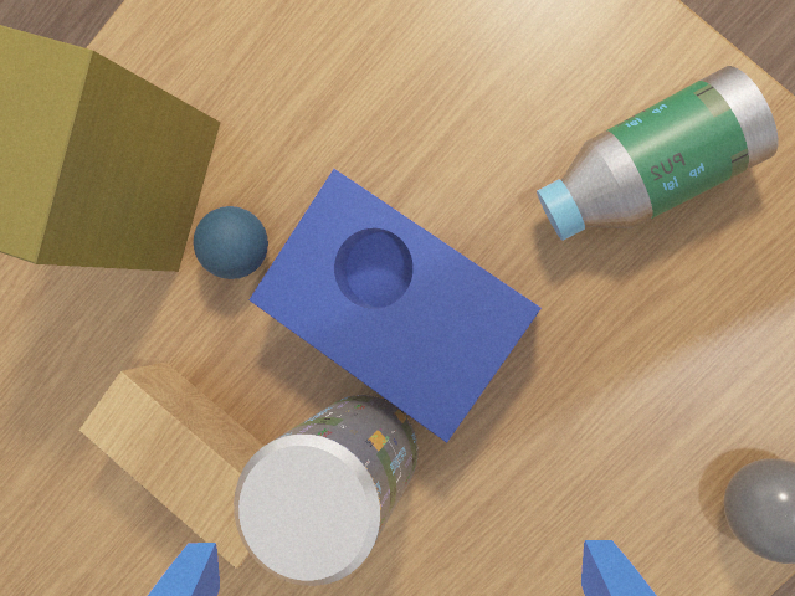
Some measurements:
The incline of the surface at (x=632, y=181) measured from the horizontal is 13°.
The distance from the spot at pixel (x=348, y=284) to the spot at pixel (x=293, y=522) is 142 mm.
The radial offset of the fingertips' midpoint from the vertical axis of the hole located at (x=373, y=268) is 86 mm.
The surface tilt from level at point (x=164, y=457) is 0°.
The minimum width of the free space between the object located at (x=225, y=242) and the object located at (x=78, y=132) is 16 mm.
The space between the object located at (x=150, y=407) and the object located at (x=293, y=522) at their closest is 8 mm.
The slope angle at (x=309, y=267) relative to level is 0°.
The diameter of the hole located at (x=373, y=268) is 43 mm.
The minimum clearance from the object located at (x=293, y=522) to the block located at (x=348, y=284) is 10 mm.
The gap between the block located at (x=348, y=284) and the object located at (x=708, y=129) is 36 mm.
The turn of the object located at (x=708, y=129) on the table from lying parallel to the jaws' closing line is 27°.
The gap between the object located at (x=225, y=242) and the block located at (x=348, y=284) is 15 mm.
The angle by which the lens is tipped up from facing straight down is 10°.
